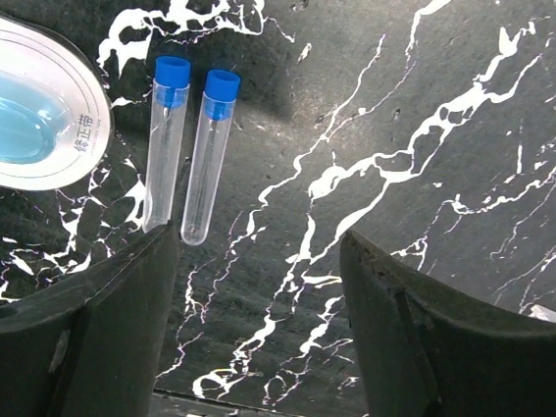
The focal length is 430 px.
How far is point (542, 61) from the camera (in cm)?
18.0
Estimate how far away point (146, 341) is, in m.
0.118
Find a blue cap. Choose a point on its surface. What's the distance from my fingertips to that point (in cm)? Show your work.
Where the fingertips would meet: at (255, 236), depth: about 14.9 cm
Blue cap: at (173, 68), depth: about 15.2 cm
Ahead = object depth - fingertip depth = 15.2 - 14.9 = 0.3 cm
Right of the fingertips: about -3.0 cm
Down from the fingertips: about -6.0 cm
Straight-line distance = sqrt(ahead^2 + right^2 + down^2) = sqrt(0.3^2 + (-3.0)^2 + (-6.0)^2) = 6.7 cm
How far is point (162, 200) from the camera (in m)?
0.191
